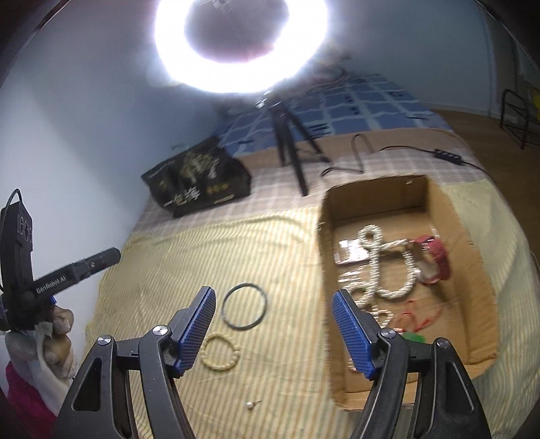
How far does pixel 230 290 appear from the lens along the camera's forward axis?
0.304m

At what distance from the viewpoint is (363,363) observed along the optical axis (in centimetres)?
6.5

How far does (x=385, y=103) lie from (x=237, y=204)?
70.1cm

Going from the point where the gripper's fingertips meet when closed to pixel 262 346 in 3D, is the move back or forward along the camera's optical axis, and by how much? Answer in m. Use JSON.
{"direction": "forward", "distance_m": 0.104}

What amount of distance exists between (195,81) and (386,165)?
38.9cm

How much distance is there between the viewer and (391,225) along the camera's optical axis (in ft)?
0.872

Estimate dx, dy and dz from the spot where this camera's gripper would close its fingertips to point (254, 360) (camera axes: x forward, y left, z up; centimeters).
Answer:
(9.6, 2.3, -12.0)

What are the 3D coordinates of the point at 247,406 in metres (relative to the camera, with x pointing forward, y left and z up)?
(0.186, 0.029, -0.206)

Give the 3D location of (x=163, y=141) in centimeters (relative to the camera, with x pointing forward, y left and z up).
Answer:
(70.2, 43.9, 38.1)

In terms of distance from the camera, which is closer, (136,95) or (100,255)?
(100,255)

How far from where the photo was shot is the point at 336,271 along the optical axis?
25.2cm

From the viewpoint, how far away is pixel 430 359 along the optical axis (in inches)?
2.04

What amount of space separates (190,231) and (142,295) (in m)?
0.179

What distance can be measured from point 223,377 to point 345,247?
24.1cm

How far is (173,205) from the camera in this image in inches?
18.55

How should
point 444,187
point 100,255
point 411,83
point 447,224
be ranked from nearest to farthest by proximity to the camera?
point 100,255 < point 447,224 < point 444,187 < point 411,83

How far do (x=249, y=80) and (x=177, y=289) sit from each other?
1.265 ft

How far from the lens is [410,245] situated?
8.80 inches

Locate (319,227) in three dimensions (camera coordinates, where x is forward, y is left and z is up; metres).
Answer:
(0.239, -0.056, 0.009)

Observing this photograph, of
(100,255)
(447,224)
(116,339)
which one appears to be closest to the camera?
(100,255)

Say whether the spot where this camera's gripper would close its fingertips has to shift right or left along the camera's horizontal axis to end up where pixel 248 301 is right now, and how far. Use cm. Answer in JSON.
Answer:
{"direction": "left", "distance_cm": 3.4}

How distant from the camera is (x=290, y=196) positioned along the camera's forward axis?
1.299 feet

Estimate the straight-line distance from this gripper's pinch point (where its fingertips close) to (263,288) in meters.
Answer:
0.164

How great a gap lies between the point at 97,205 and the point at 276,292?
57.9 cm

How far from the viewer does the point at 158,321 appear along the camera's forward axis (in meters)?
0.310
